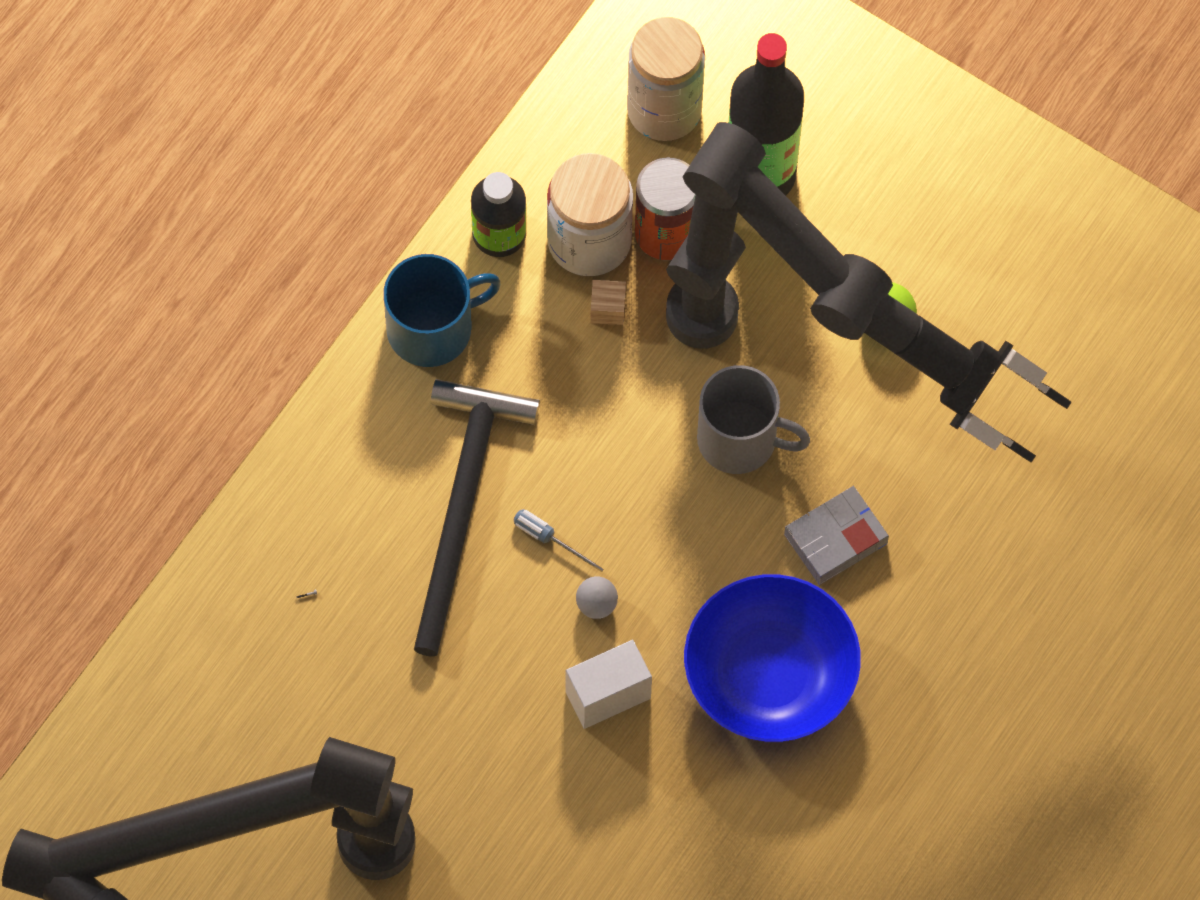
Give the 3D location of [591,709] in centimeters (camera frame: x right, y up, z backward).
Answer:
(-0.9, -26.0, -487.2)

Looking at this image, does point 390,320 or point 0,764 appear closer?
point 390,320

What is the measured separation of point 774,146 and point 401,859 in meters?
0.828

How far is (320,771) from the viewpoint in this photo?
178.57 inches

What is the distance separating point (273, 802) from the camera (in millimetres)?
4570

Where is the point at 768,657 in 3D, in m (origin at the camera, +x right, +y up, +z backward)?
(0.171, -0.211, -4.945)

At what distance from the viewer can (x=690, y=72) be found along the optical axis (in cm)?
502.8

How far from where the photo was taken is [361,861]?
15.851 feet

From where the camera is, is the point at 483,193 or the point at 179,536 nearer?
the point at 483,193

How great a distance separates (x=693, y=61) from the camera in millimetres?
5031

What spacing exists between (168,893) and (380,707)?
286mm

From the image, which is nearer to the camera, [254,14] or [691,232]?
[691,232]

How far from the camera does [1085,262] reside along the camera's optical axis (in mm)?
5112

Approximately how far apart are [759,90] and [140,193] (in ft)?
3.816

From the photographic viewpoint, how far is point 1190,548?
4.996 m

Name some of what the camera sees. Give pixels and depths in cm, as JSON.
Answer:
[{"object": "hammer", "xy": [463, 492], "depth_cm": 498.6}, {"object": "can", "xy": [663, 208], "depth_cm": 499.8}]

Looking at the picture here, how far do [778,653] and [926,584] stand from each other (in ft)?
0.560

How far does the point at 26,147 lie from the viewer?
5.865 metres
